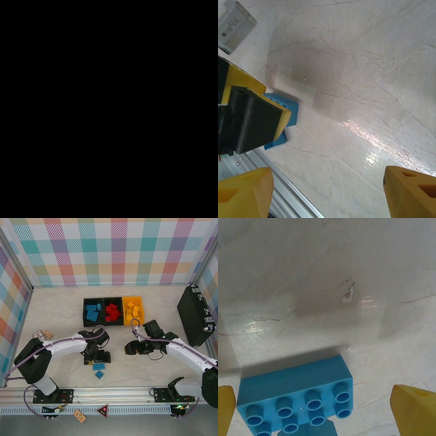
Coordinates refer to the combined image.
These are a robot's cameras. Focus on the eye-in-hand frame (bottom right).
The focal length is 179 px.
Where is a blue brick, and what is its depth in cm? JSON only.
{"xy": [295, 393], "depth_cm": 9.5}
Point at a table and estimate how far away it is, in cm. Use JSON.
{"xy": [304, 286], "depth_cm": 8.4}
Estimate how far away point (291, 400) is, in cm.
9.7
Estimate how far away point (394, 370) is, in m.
0.131
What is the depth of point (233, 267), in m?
0.074
